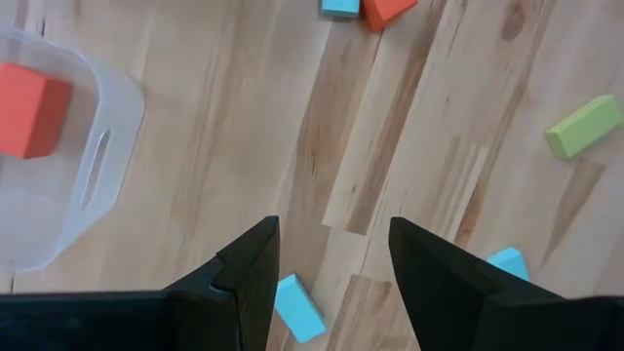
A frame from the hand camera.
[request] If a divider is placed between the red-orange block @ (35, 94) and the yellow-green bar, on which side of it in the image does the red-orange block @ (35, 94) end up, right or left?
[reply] Left
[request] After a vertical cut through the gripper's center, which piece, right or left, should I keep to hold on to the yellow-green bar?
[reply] Right
